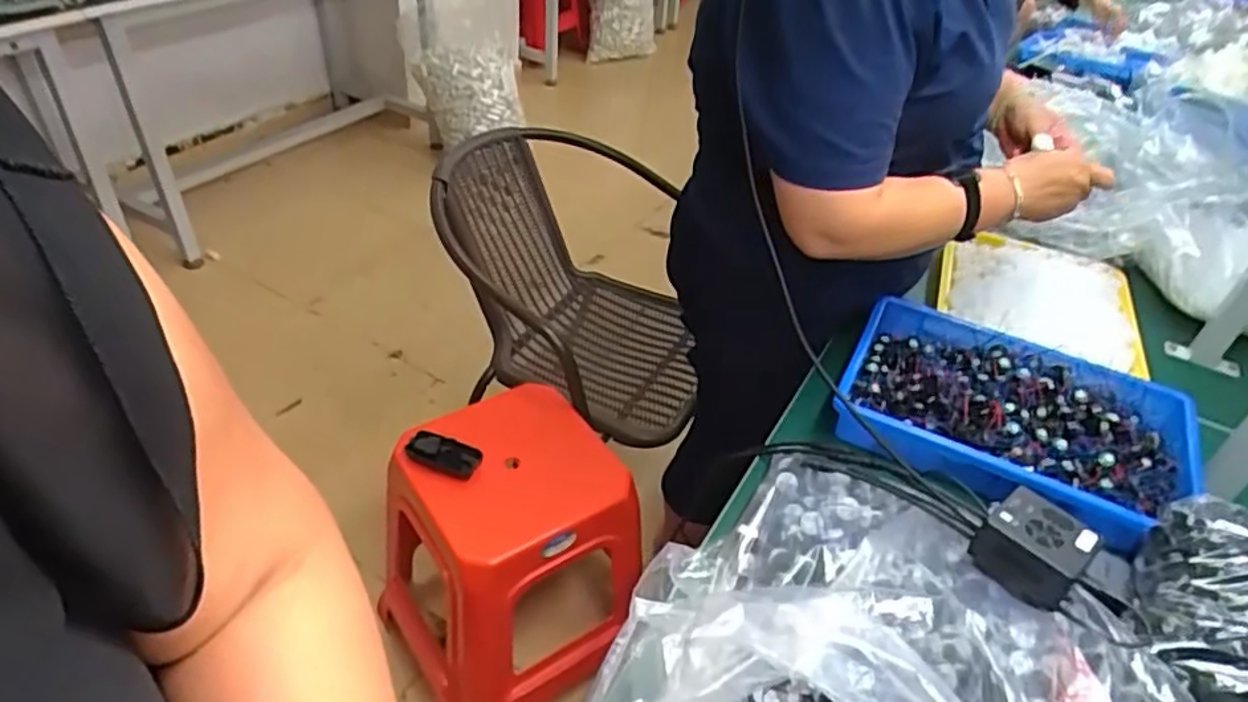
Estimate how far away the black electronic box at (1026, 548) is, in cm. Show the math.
Endpoints: (989, 511), (1084, 574)
Real span: about 9.5 cm
Span in pixels = sqrt((1084 - 989)^2 + (574 - 511)^2) = 114 px
Focal length: about 750 px
Depth = focal length * real span / span in pixels = 750 * 9.5 / 114 = 62.5 cm
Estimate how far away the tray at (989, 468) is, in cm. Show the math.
Endpoints: (853, 350), (1202, 492)
Real span: about 43.0 cm
Span in pixels = sqrt((1202 - 853)^2 + (492 - 350)^2) = 377 px
Depth = focal length * real span / span in pixels = 750 * 43.0 / 377 = 85.5 cm
